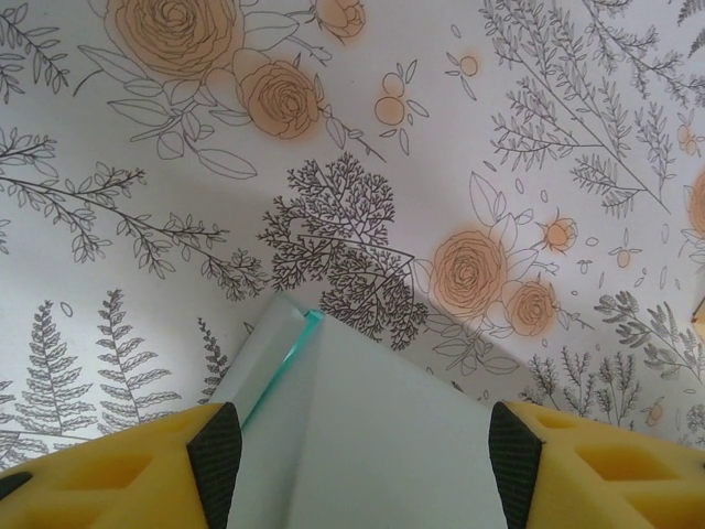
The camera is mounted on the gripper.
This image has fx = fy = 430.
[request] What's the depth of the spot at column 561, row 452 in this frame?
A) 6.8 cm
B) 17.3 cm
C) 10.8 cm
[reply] A
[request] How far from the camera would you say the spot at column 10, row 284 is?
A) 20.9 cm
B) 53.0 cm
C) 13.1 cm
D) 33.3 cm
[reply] C
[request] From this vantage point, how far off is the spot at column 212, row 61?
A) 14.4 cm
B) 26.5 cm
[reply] A
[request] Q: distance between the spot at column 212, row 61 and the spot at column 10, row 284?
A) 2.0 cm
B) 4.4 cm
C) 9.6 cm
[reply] C
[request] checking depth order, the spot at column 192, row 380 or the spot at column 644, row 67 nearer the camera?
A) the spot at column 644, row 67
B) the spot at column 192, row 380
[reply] B
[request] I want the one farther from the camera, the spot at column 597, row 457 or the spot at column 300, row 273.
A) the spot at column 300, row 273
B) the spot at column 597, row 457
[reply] A
